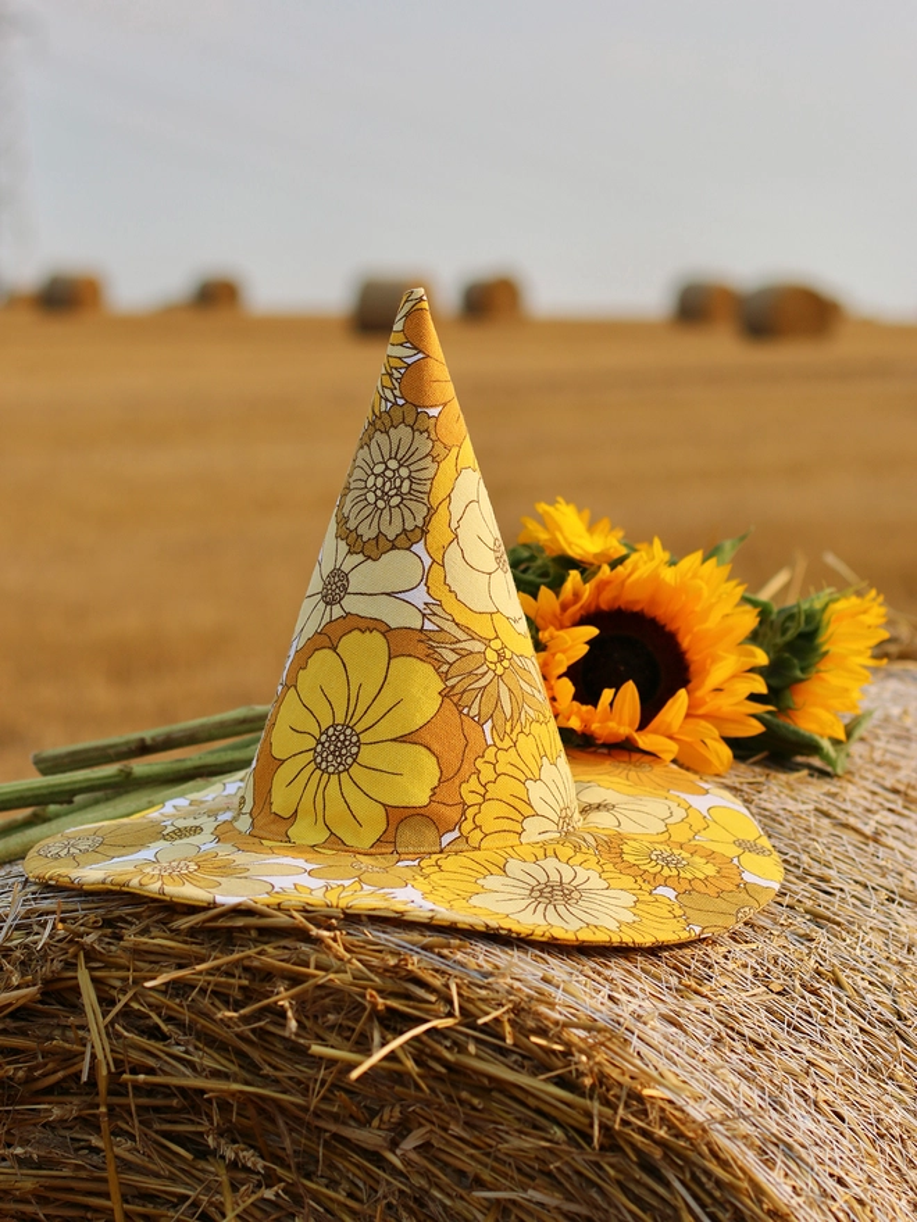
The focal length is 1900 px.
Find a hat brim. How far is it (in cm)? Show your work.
Pixel: (492, 885)
Opposite edges: (25, 863), (781, 868)
Apparent size = √((781 − 25)² + (868 − 863)²) = 756 px
Actual size ≈ 34.6 cm
Depth = focal length × actual size ÷ apparent size = 1900 × 34.6 ÷ 756 = 87.0 cm
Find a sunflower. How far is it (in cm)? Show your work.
Pixel: (653, 657)
Opposite edges: (520, 596), (762, 710)
Apparent size = √((762 − 520)² + (710 − 596)²) = 268 px
Actual size ≈ 15.1 cm
Depth = focal length × actual size ÷ apparent size = 1900 × 15.1 ÷ 268 = 107.1 cm
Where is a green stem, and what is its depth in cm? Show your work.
Pixel: (152, 740)
Opposite edges: (35, 765), (266, 715)
Apparent size = √((266 − 35)² + (765 − 715)²) = 236 px
Actual size ≈ 15.0 cm
Depth = focal length × actual size ÷ apparent size = 1900 × 15.0 ÷ 236 = 120.8 cm
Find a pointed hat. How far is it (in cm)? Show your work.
Pixel: (432, 739)
Opposite edges: (304, 600), (627, 944)
Apparent size = √((627 − 304)² + (944 − 600)²) = 472 px
Actual size ≈ 21.9 cm
Depth = focal length × actual size ÷ apparent size = 1900 × 21.9 ÷ 472 = 88.2 cm
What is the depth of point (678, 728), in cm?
106.3
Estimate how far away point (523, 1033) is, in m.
0.790
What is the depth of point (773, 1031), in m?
0.841
